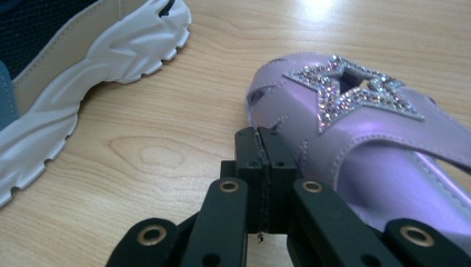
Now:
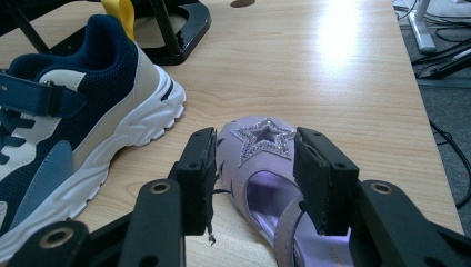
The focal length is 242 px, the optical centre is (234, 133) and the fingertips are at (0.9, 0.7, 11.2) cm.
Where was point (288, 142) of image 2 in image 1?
[400, 92]
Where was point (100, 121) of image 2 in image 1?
[61, 33]
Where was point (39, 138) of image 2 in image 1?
out of view
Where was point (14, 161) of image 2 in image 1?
out of view
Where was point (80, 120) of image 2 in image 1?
[21, 25]
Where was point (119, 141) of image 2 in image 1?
[94, 73]
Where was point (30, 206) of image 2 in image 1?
out of view
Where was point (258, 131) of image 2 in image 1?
[335, 75]
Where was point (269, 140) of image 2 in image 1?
[365, 89]
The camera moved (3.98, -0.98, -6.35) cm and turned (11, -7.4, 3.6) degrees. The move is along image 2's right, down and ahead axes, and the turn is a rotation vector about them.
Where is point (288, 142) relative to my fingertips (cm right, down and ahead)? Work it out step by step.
Match in image 1: (400, 92)
Lens distortion: small
Corrected for the turn = (400, 92) rotated by (-11, 7.4, -3.6) degrees = (445, 125)
Disparity in x = 445 - 288 = 157 px
Pixels from centre = 445 - 234 = 211 px
Depth = (focal length * move right - pixels from centre * move ahead) / disparity = (242 * 3.98 - 211 * (-6.35)) / 157 = (963.16 - (-1339.85)) / 157 = 2303.01 / 157 = 14.7 cm
Right of the camera = (x - centre x) * depth / focal length = (288 - 234) * 14.7 / 242 = 3.3 cm
Down from the camera = (y - centre y) * depth / focal length = (142 - 133) * 14.7 / 242 = 0.5 cm
Offset = (right, down, depth) - fingertips = (3.3, 0.5, 14.7) - (0.9, 0.7, 11.2) = (2.4, -0.2, 3.5) cm
Between the fingers? no
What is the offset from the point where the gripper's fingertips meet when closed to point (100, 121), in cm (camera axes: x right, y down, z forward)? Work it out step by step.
Match in image 1: (61, 33)
Lens distortion: small
Corrected for the turn = (61, 33) rotated by (-11, 7.4, -3.6) degrees = (108, 98)
Disparity in y = 98 - 121 = -23 px
Pixels from centre = 98 - 133 = -35 px
Depth = (focal length * move down - pixels from centre * move ahead) / disparity = (242 * (-0.98) - (-35) * (-6.35)) / (-23) = (-237.16 - 222.25) / (-23) = -459.41 / (-23) = 20.0 cm
Right of the camera ≈ -11.2 cm
Down from the camera ≈ -0.9 cm
Offset = (right, down, depth) - fingertips = (-11.2, -0.9, 20.0) - (0.9, 0.7, 11.2) = (-12.1, -1.6, 8.8) cm
Between the fingers? no
